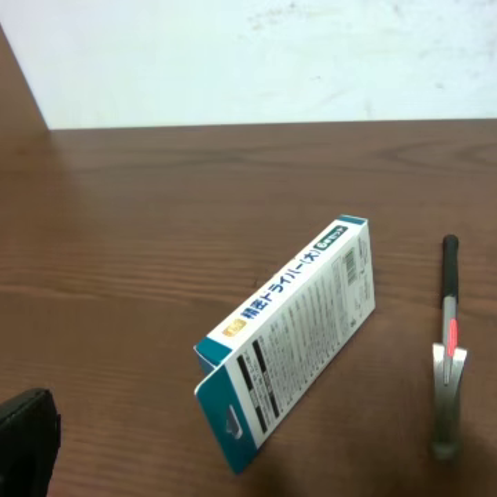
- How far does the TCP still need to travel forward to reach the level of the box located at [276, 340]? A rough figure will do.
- 0.12 m
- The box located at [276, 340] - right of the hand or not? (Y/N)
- N
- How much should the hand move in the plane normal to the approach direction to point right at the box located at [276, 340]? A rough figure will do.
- 0.02 m to the left, 0.07 m down
